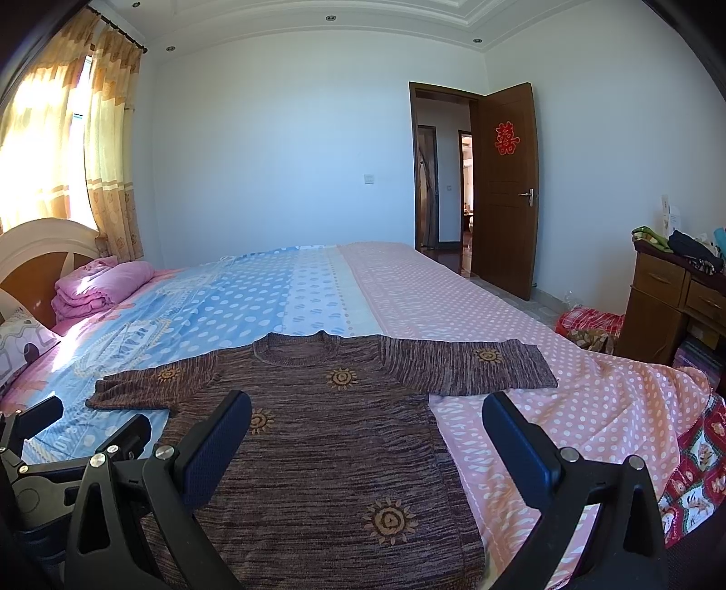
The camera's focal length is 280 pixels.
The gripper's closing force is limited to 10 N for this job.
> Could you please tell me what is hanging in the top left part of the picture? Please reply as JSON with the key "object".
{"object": "yellow curtains"}
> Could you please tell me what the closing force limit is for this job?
10 N
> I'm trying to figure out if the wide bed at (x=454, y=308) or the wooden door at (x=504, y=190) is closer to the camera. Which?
the wide bed
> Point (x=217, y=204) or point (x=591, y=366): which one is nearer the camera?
point (x=591, y=366)
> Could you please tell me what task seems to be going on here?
Folding or arranging clothing
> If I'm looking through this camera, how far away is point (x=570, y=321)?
4.7 ft
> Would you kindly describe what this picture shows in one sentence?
Dark gripper jaws are in front of a brown patterned top spread out on a large bed, in a bedroom with yellow curtains and an open wooden door.
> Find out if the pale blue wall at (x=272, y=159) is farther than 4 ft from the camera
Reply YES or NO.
YES
